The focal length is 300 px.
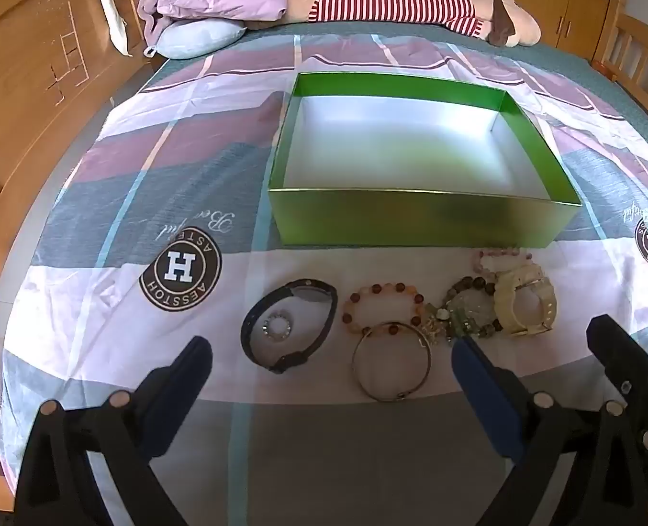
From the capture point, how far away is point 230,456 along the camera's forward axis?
0.172 metres

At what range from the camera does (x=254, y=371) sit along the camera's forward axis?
207 millimetres

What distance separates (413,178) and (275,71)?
1.189 ft

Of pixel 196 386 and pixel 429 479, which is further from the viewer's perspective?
pixel 429 479

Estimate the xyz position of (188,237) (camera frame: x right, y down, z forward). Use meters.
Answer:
(-0.129, -0.024, 0.258)

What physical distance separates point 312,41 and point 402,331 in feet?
2.110

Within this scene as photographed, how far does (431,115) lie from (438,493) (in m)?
0.407

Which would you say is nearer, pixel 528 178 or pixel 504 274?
pixel 504 274

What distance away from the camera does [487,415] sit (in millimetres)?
73

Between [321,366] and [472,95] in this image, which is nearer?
[321,366]

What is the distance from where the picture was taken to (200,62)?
1.672ft

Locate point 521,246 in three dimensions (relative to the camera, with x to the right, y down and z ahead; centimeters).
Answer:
(19.8, -1.5, 24.7)

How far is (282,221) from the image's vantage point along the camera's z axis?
23.0 cm

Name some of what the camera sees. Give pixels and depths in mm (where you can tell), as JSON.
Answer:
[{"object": "bedspread", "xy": [92, 218], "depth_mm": 298}, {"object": "bead bracelet", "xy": [384, 307]}, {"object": "small ring", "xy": [277, 324]}, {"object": "pillow", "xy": [199, 39], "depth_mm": 514}, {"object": "box", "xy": [422, 218], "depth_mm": 220}, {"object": "plush toy", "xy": [407, 3]}]

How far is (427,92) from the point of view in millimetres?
305

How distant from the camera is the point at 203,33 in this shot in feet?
1.663

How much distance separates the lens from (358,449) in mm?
175

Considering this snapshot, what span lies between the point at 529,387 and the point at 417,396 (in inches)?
3.95
